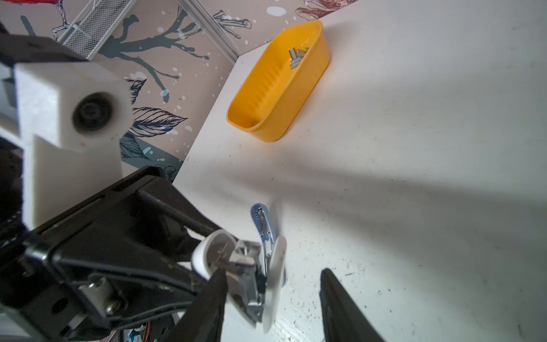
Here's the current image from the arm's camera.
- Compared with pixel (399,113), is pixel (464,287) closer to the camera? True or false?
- True.
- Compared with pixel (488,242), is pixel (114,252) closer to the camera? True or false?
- True.
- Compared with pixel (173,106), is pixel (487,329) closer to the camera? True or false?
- True.
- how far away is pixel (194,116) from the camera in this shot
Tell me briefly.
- Looks like 74 centimeters.
